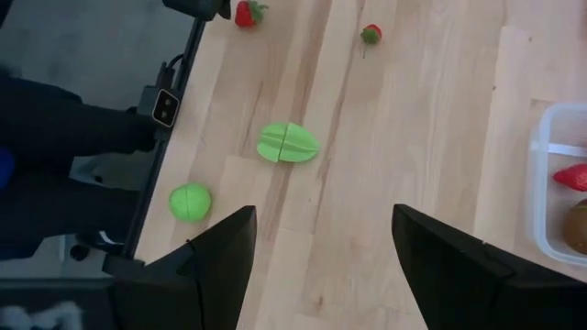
From the camera's view, which way, left or right, would the gripper need to slide to meet the brown oval fruit at x=575, y=219? Return JSON. -> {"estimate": "right"}
To make space for a caption beside the strawberry at x=251, y=13, away from the brown oval fruit at x=575, y=219, should the image be padded on the left or right edge? Return JSON. -> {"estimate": "left"}
